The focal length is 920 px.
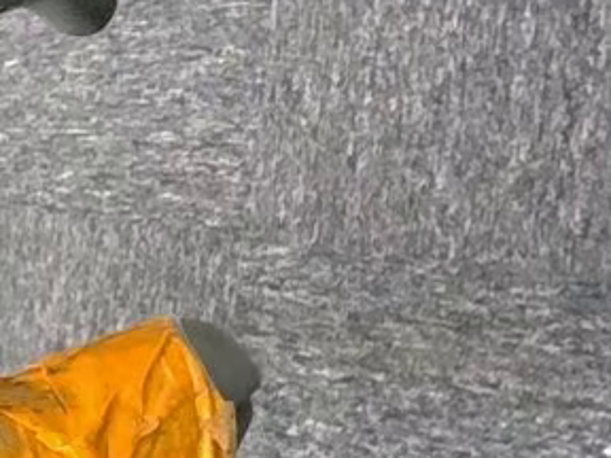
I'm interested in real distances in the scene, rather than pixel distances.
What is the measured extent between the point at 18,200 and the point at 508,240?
1.523 ft

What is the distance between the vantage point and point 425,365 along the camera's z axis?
23.72 inches

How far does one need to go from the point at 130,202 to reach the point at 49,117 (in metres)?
0.130

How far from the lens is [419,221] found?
0.608m

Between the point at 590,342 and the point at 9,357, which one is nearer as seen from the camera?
the point at 590,342

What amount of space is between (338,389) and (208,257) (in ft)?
0.478

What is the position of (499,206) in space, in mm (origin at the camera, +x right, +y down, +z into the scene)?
(118, -14, 579)

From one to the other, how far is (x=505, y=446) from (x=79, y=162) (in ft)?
1.399

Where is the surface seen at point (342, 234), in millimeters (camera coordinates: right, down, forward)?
(24, 3, 638)

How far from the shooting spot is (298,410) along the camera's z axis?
0.653 m

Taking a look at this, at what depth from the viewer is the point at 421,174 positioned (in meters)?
0.608

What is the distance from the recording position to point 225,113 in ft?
2.289

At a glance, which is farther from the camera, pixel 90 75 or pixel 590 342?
pixel 90 75

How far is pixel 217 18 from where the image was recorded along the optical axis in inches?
27.82

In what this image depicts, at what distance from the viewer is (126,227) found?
0.751 metres

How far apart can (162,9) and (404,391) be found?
362mm

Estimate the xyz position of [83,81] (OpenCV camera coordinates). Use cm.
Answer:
(-19.5, -12.9, 78.5)

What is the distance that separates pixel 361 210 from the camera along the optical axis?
63.1cm

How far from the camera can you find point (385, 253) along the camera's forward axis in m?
0.620

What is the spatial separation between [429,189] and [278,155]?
123 mm

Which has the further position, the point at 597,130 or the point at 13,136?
the point at 13,136
